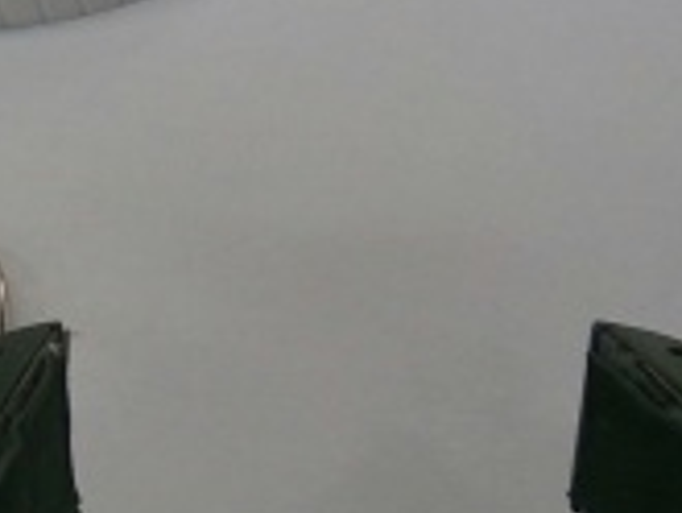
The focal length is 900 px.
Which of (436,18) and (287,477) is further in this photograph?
(436,18)

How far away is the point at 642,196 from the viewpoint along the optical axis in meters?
0.187

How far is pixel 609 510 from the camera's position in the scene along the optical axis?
9.4 centimetres

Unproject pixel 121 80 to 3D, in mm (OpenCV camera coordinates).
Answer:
(-52, -42, 213)

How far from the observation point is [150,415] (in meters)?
0.157

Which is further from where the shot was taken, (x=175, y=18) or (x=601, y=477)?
(x=175, y=18)

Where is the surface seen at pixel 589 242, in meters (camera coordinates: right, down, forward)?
(0.047, -0.002, 0.180)

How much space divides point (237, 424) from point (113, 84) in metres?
0.097

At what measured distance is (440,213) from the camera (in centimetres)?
18.5

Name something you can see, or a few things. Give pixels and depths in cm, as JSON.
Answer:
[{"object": "white table", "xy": [613, 105], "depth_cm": 20.3}]

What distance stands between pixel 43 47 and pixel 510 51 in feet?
0.370

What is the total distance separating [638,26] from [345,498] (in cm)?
13.5

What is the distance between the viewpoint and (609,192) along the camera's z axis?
188 mm

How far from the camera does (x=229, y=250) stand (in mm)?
180

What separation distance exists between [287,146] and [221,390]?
0.062m

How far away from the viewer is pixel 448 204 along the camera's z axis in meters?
0.187

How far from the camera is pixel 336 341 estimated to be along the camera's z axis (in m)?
0.166

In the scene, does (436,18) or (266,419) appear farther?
(436,18)
